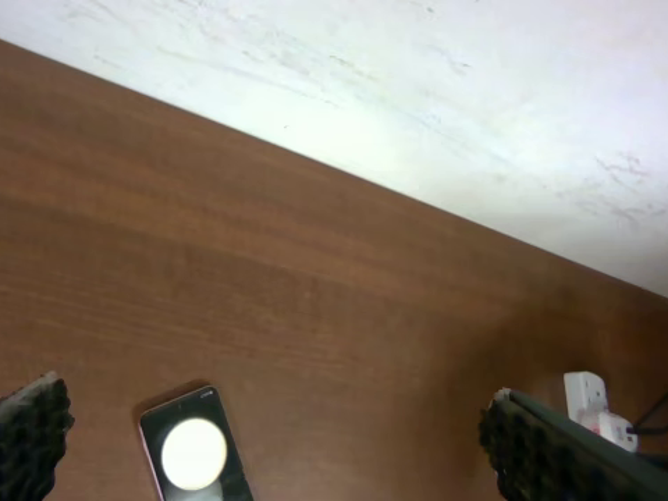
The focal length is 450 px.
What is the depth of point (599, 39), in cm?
36.6
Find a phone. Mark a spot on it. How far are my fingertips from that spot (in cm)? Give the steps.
Where the fingertips would meet: pixel (281, 411), depth ≈ 9.5 cm
Phone: pixel (184, 426), depth ≈ 38.5 cm
Ahead = object depth - fingertip depth = 38.5 - 9.5 = 29.0 cm
Right of the fingertips ≈ -8.6 cm
Down from the fingertips ≈ 11.6 cm
Distance = sqrt(ahead^2 + right^2 + down^2) = sqrt(29.0^2 + (-8.6)^2 + 11.6^2) = 32.4 cm
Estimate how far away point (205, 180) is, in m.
0.475
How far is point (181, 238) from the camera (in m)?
0.443
